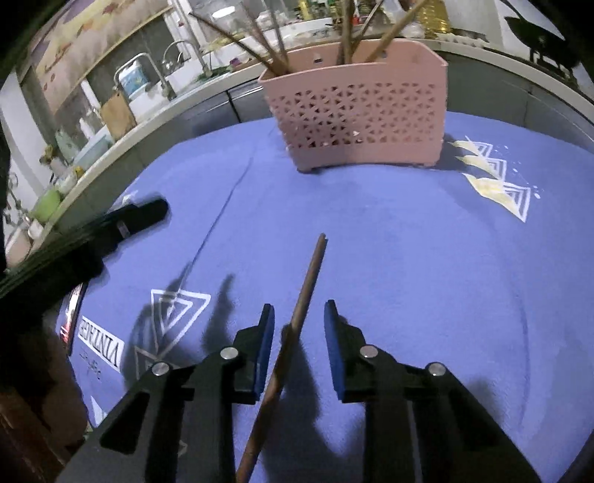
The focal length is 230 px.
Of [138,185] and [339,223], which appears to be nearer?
[339,223]

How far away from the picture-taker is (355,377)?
0.224ft

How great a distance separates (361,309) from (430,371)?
0.070 m

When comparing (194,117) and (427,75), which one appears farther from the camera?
(194,117)

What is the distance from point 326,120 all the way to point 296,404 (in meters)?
0.213

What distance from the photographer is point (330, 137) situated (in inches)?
7.43

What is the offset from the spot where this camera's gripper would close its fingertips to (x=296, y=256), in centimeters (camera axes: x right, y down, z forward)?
(-0.4, -3.4, 4.0)

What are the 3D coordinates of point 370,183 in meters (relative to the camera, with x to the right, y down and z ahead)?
(0.064, -0.062, 0.191)

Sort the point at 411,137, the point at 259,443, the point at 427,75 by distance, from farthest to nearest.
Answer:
the point at 411,137 > the point at 427,75 > the point at 259,443

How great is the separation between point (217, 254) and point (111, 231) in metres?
0.110

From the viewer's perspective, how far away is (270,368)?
0.414ft

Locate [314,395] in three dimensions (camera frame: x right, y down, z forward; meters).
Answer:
(0.009, 0.081, 0.110)

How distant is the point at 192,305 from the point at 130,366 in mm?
98

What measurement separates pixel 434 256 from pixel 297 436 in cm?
14.3

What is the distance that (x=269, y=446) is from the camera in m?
0.097

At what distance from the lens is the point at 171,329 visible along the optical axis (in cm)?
16.2

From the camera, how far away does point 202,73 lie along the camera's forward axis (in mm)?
793

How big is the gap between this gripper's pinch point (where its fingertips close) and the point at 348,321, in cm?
2.9

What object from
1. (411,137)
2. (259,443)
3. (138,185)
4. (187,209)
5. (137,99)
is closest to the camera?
(259,443)

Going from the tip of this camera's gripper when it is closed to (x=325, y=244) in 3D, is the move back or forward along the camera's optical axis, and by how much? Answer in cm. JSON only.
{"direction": "forward", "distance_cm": 3.7}

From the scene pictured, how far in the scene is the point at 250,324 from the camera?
0.147 m

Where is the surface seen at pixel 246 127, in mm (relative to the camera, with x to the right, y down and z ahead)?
(-105, -246, 392)

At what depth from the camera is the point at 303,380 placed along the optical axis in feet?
0.385

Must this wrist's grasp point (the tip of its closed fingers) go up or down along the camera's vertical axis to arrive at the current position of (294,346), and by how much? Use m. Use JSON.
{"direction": "down", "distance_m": 0.021}

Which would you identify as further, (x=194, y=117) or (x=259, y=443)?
(x=194, y=117)

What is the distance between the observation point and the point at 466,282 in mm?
119

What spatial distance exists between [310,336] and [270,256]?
0.231ft
